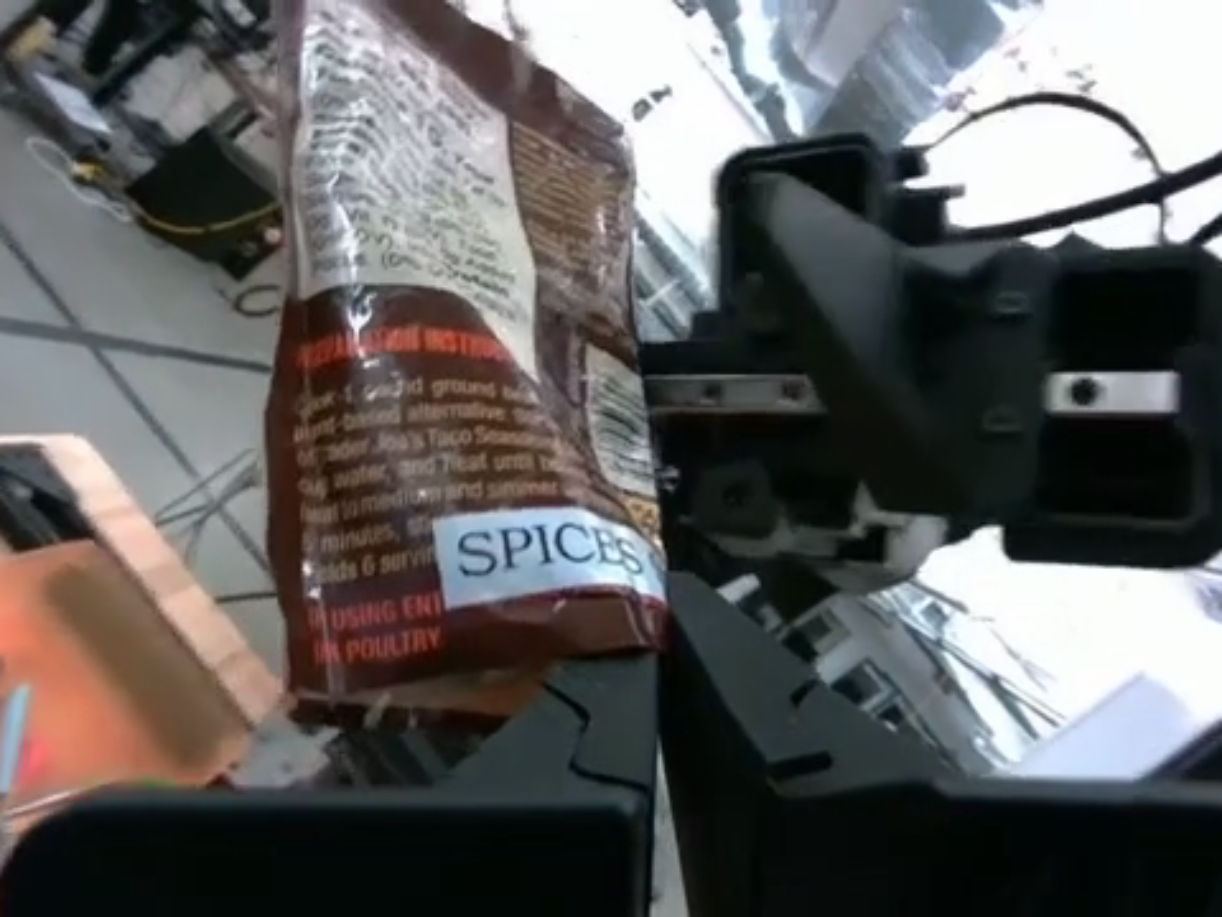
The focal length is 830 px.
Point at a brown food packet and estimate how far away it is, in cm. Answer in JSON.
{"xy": [469, 561], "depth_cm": 8.8}
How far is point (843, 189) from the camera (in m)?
0.220
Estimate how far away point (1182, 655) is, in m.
3.306
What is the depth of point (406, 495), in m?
0.090
